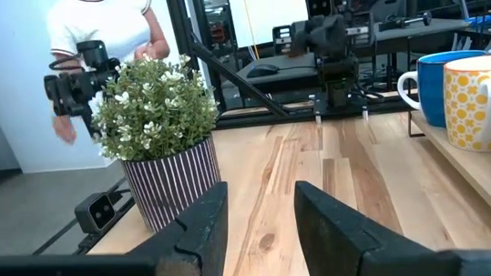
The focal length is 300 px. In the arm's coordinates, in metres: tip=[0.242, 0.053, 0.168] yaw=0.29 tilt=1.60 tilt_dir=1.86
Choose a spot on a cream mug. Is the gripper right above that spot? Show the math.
Cream mug: pixel (474, 74)
Spot straight below the gripper: below the picture
Error right in the picture ≈ 0.259 m
Error up in the picture ≈ 0.246 m
Picture right, in the arm's axes = (cos(yaw), sin(yaw)) = (cos(0.29), sin(0.29)) = (0.958, 0.286)
Picture up, in the arm's axes = (-sin(yaw), cos(yaw)) = (-0.286, 0.958)
Move = error right · picture right + error up · picture up = 0.259 · (0.958, 0.286) + 0.246 · (-0.286, 0.958) = (0.178, 0.310) m
Target = tip + move = (0.242, 0.053) + (0.178, 0.310) = (0.420, 0.363) m
Length of the move = √(0.178² + 0.310²) = 0.357 m
Lined up (within 0.02 m)? 0.357 ≥ 0.02, so no
